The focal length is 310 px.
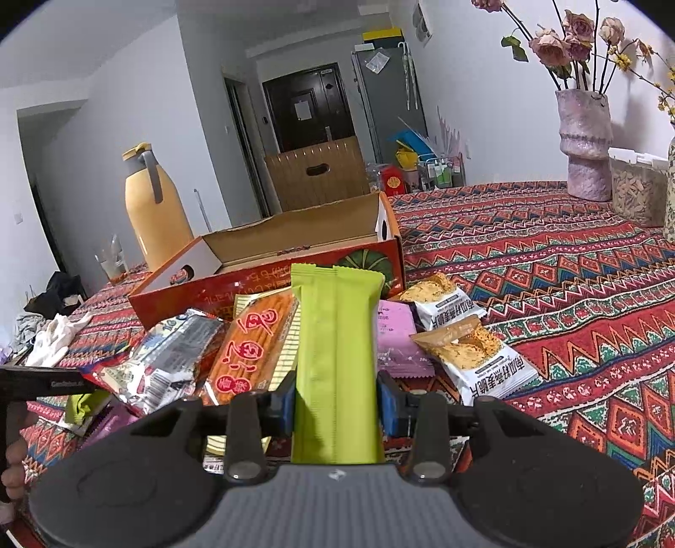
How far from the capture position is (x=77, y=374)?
179 millimetres

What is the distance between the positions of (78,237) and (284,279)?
4.174 metres

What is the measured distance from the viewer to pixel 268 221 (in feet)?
1.640

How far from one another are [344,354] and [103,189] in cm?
379.8

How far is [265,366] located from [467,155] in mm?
1971

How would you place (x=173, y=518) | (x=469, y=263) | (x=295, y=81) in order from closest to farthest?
(x=173, y=518) → (x=469, y=263) → (x=295, y=81)

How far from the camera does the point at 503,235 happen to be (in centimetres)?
40.0

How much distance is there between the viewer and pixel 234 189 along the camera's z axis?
2.944 m

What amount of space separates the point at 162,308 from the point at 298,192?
3.227 feet

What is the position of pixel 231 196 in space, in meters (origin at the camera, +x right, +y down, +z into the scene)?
(-1.071, -1.082, 2.894)

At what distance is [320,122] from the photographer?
4.227 m

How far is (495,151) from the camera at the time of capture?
1250 millimetres

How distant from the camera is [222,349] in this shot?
22.8 centimetres

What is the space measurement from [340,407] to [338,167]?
1236 mm

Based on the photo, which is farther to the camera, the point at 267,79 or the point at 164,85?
the point at 267,79

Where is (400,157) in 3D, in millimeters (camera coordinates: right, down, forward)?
(543, -1284, 2510)

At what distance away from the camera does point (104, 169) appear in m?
2.460

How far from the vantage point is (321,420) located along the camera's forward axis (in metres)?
0.107

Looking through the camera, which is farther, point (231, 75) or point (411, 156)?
point (231, 75)

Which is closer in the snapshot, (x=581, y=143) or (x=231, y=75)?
(x=581, y=143)

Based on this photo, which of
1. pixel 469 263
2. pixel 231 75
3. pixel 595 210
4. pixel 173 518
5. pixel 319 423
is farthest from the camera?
pixel 231 75

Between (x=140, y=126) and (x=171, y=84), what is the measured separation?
0.522 m

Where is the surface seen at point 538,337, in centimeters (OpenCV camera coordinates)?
(16.3, 2.7, 21.8)
